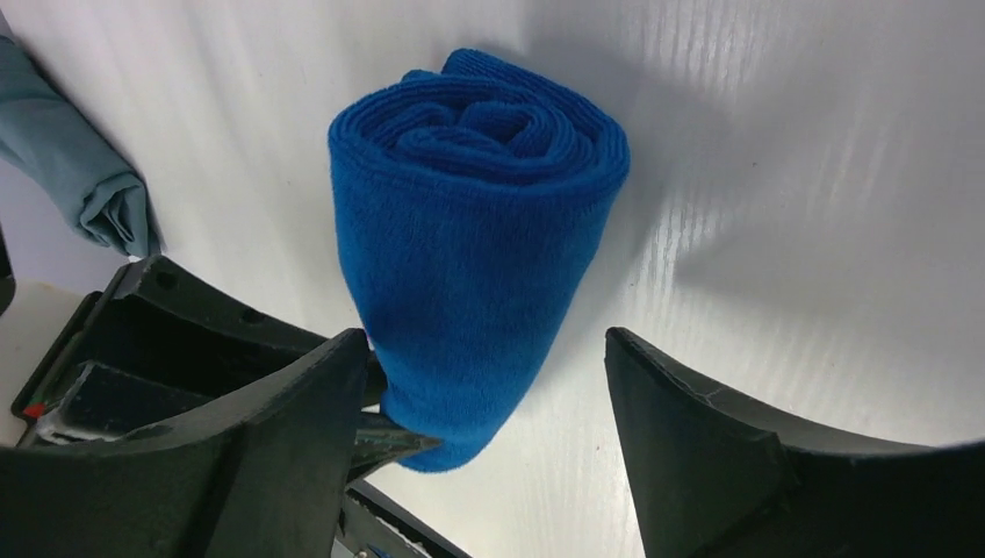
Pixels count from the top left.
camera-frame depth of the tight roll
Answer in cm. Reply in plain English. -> The tight roll sits 12.6 cm from the camera.
